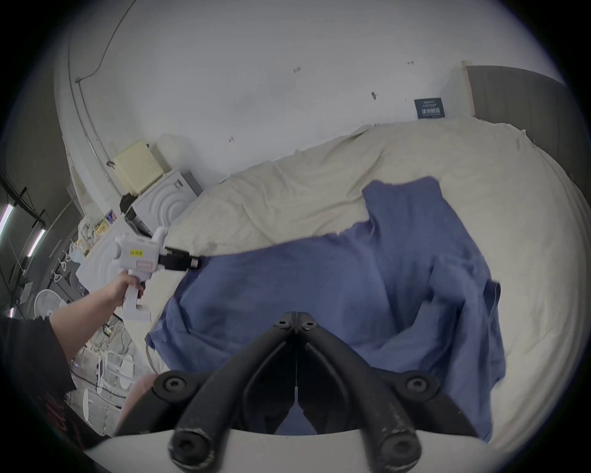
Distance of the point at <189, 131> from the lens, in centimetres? Somewhere near 111.5 centimetres.
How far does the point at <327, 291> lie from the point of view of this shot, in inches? I'd estimate 9.2 inches.
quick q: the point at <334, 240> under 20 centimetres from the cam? nope
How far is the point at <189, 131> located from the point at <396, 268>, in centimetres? About 164.1 centimetres apart.
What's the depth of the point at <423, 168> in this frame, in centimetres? It's 31.6 centimetres away.
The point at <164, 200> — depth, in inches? Roughly 45.2 inches from the viewpoint.
